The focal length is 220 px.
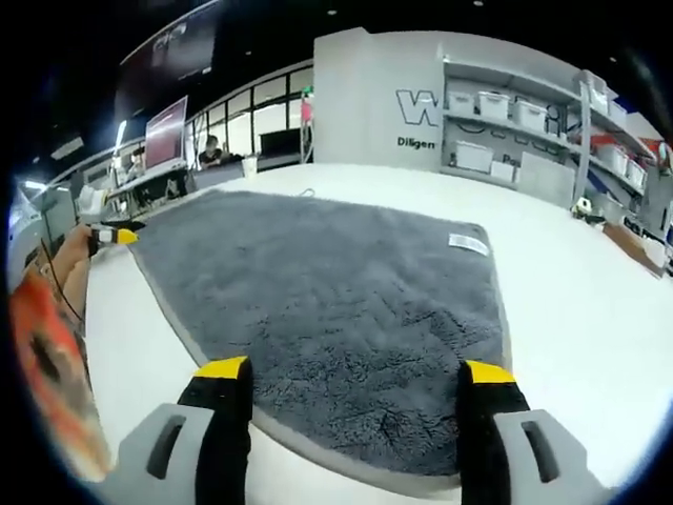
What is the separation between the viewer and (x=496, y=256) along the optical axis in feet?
0.777

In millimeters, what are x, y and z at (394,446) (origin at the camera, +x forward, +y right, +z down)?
(74, 21, 85)

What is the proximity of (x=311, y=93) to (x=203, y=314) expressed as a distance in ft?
13.424

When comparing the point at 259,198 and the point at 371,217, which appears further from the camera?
the point at 259,198

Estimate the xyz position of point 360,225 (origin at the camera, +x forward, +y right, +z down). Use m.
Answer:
(0.304, 0.015, -0.049)

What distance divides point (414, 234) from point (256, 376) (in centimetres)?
23.9

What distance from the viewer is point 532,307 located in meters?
0.153

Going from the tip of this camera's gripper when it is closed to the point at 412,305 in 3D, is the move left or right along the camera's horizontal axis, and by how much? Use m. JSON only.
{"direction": "right", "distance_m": 0.038}

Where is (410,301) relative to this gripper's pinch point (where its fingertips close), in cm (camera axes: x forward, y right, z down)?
(4.1, 3.7, -2.4)

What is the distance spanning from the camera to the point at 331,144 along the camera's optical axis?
8.891 ft

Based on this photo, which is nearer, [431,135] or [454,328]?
[454,328]

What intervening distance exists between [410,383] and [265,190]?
23.34 inches

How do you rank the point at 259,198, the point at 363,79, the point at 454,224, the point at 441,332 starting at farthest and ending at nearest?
the point at 363,79 > the point at 259,198 > the point at 454,224 > the point at 441,332

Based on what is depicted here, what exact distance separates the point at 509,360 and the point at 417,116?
9.265 feet

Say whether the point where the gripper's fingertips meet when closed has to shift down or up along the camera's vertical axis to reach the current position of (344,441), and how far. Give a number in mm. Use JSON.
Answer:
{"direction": "down", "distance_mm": 28}

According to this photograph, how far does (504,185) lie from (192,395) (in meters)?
2.382

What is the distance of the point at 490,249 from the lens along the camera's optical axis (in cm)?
24.8

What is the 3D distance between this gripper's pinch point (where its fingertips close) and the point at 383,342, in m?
0.013

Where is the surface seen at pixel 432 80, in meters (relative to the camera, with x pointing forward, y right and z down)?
(1.840, 0.992, -2.147)

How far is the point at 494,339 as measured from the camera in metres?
0.126

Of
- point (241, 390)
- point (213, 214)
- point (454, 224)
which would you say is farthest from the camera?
point (213, 214)

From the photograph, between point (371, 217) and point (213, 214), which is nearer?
point (371, 217)

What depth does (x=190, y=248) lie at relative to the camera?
10.01 inches

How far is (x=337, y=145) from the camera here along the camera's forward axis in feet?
8.857

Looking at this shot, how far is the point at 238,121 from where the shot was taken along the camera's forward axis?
12.404ft

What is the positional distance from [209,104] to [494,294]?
629.7 centimetres

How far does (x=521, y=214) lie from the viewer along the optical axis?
432mm
